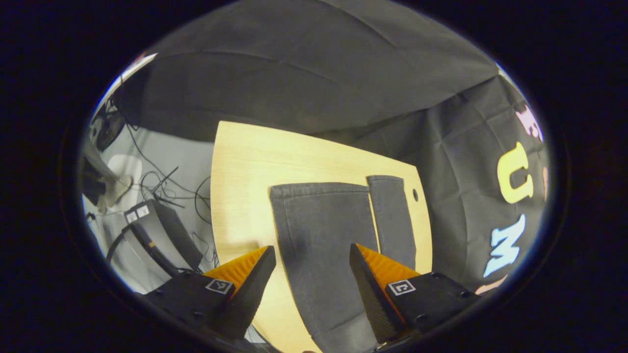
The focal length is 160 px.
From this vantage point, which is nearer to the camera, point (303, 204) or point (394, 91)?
point (303, 204)

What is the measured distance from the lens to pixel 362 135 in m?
1.31

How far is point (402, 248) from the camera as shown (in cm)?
37.8

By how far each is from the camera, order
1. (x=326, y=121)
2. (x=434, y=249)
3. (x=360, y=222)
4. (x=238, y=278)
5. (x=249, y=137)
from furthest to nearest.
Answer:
1. (x=326, y=121)
2. (x=434, y=249)
3. (x=360, y=222)
4. (x=249, y=137)
5. (x=238, y=278)

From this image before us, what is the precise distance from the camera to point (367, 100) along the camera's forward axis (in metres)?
0.82

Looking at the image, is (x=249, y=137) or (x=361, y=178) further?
(x=361, y=178)

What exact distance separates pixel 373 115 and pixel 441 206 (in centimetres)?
84.4

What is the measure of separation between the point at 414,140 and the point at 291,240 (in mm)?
1162

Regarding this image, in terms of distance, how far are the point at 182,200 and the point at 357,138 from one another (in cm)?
150.0

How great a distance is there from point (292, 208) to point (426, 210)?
724 millimetres

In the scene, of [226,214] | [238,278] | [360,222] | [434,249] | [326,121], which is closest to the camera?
[238,278]

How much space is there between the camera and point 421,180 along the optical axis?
2.840 ft

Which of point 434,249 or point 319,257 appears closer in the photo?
point 319,257

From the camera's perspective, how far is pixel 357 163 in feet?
1.26

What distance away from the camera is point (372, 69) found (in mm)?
558

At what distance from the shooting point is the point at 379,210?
366mm

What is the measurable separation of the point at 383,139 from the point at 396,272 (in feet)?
4.33

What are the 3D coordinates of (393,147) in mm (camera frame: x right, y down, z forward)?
(640, -295, 1108)

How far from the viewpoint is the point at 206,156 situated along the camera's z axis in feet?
2.90

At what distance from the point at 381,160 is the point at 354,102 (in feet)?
1.95

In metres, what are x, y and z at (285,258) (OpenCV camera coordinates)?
(-0.041, 0.130, 0.202)

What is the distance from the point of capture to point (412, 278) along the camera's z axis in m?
0.06

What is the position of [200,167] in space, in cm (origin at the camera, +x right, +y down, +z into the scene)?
(-73.8, -9.4, 83.9)
